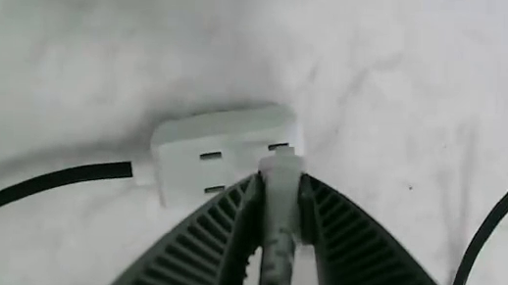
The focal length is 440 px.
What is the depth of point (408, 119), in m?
0.176
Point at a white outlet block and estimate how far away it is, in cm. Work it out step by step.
Position in the image: (204, 152)
Edges: (157, 169), (302, 139)
Size in the image = √((302 − 157)² + (169 − 139)²) = 148 px
True size ≈ 5.1 cm
Depth = focal length × true size / size in the image = 440 × 5.1 / 148 = 15.2 cm
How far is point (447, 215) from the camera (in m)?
0.202
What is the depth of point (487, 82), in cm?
17.9
